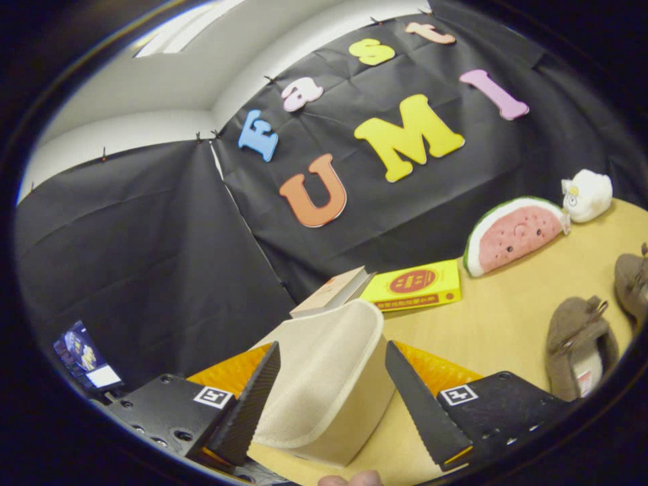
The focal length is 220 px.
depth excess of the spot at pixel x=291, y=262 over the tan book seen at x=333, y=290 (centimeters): 51.6
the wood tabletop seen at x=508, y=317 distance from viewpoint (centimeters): 24.6
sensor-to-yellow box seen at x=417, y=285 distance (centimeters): 48.9
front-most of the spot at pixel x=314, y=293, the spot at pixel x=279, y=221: spot at pixel x=314, y=293
